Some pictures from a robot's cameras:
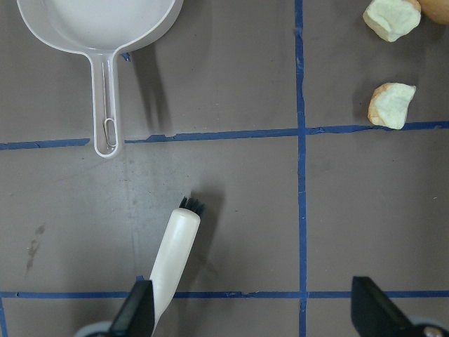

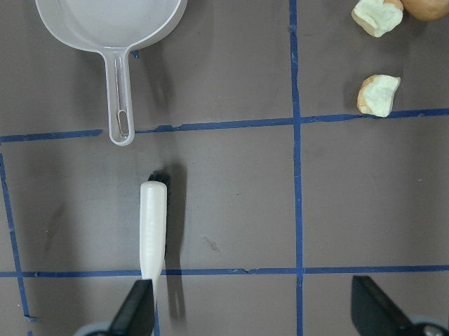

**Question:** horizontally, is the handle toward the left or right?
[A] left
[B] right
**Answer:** [A] left

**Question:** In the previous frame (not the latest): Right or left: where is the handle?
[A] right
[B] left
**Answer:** [B] left

